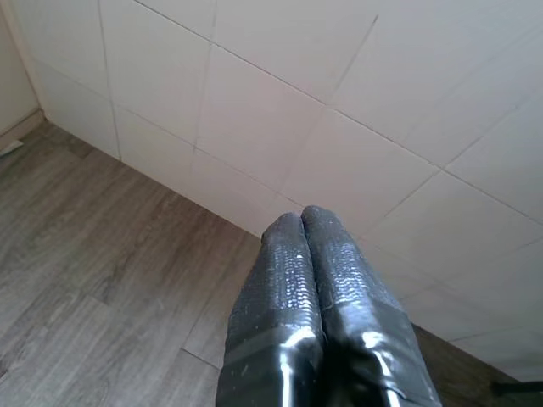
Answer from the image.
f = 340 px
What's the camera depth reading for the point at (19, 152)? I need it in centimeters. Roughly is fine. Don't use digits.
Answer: seventy-nine centimetres
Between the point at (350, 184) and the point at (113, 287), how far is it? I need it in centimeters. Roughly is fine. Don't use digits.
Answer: fifty-two centimetres
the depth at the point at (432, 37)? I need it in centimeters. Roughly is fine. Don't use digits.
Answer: thirty-six centimetres
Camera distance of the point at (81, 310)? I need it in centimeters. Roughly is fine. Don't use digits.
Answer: sixty-six centimetres
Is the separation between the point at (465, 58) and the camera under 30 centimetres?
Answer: no
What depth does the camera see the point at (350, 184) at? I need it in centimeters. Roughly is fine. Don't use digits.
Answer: fifty-seven centimetres
